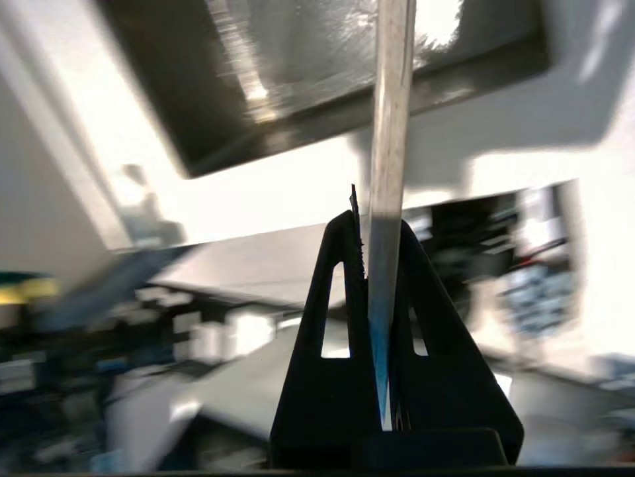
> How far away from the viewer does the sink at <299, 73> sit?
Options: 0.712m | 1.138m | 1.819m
0.712m
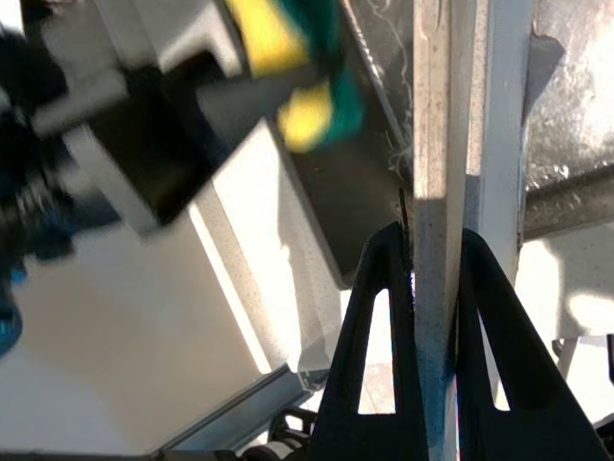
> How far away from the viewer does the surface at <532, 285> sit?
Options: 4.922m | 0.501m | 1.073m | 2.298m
0.501m
